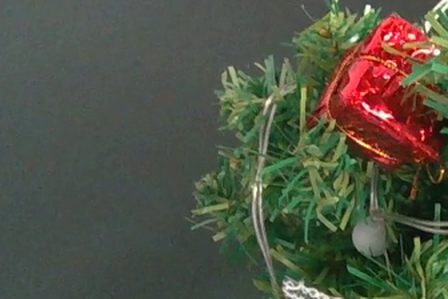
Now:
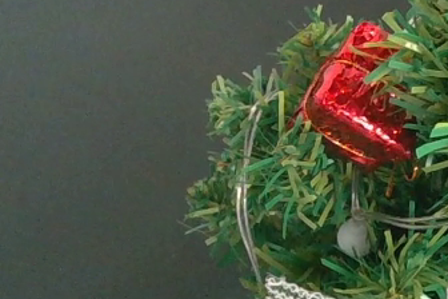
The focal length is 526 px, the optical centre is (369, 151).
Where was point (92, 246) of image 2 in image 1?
[86, 234]
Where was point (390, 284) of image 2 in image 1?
[420, 294]
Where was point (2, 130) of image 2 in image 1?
out of view
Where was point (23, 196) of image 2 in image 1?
[12, 182]
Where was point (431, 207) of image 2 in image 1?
out of view
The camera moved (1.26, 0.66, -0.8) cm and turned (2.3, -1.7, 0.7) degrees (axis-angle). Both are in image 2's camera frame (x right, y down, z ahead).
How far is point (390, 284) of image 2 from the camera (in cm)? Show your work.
In image 1: (420, 294)
Lens distortion: small
Corrected for the turn = (420, 294) rotated by (-2.3, 1.7, -0.7) degrees = (438, 317)
Parallax in x = 438 - 390 = 48 px
Pixels from centre = 438 - 369 = 69 px
Depth = (focal length * move right - pixels from centre * move ahead) / parallax = (526 * 1.26 - 69 * (-0.8)) / 48 = (662.76 - (-55.2)) / 48 = 717.96 / 48 = 15.0 cm
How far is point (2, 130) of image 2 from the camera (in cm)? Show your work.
In image 1: out of view, so can't triangulate
Depth by eye ≈ 39.8 cm
